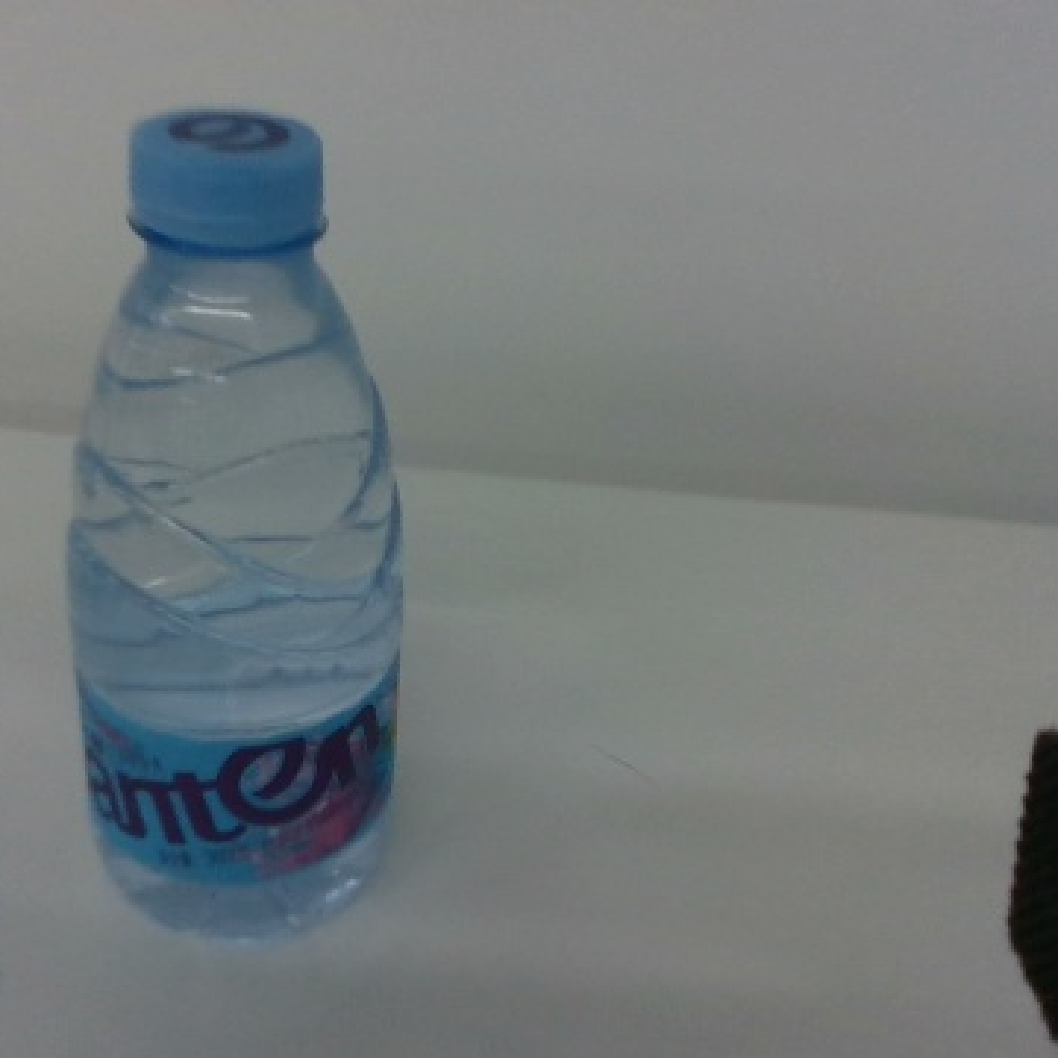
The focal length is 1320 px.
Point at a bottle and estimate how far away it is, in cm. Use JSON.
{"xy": [230, 556], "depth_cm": 21.8}
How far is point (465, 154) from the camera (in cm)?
44.3
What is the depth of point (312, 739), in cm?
24.4
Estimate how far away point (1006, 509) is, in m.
0.511
